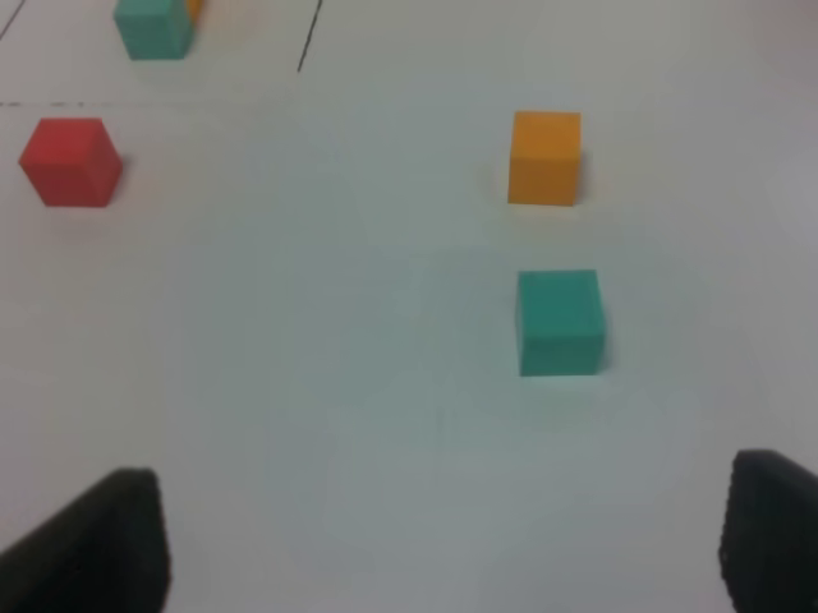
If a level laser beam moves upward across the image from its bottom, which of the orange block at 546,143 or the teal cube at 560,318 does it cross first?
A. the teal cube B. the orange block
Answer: A. the teal cube
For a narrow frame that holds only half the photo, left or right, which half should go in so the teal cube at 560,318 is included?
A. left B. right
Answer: B. right
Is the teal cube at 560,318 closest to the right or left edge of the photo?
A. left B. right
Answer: B. right
